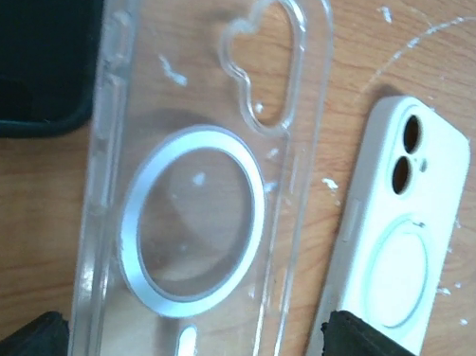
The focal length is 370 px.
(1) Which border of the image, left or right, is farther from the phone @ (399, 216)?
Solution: left
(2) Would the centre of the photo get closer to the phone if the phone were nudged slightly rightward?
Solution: no
